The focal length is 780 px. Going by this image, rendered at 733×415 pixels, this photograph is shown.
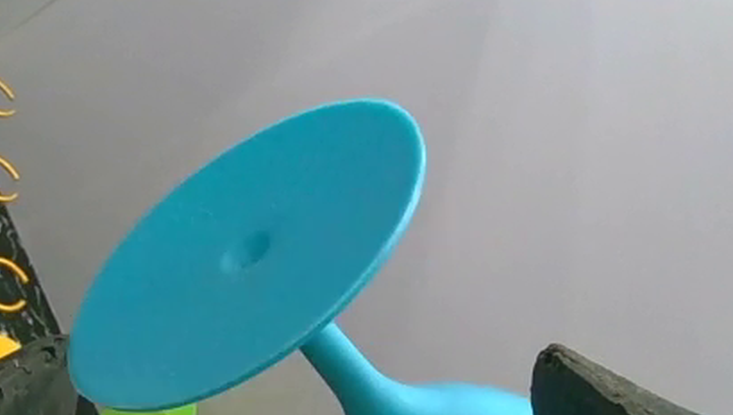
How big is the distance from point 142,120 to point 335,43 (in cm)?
26.7

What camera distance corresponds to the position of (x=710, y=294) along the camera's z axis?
817 millimetres

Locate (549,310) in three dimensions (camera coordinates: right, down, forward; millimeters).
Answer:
(199, 114, 856)

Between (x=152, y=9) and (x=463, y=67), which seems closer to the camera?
(x=463, y=67)

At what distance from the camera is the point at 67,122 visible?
3.283ft

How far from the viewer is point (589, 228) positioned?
0.844 m

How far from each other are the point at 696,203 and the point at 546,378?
2.435 ft

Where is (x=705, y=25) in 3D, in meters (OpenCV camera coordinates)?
(0.339, -0.181, 0.815)

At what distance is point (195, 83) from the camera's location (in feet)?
3.130

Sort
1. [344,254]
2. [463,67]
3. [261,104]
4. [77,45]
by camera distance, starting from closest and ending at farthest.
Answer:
[344,254] < [463,67] < [261,104] < [77,45]

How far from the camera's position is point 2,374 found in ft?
0.377

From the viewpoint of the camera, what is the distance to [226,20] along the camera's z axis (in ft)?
3.093

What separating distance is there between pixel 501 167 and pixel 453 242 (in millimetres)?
98

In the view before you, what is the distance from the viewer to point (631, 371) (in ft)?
2.747

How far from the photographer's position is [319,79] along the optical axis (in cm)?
91.4

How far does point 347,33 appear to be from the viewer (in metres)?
0.905

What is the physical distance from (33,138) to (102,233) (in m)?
0.163

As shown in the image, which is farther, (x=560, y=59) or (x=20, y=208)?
(x=20, y=208)

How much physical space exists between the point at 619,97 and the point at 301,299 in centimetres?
77.5

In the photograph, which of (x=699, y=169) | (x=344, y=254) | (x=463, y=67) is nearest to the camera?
(x=344, y=254)

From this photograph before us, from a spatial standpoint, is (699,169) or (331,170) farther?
(699,169)

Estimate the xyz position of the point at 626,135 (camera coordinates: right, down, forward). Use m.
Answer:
(0.270, -0.074, 0.834)

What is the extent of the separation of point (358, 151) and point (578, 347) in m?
0.766
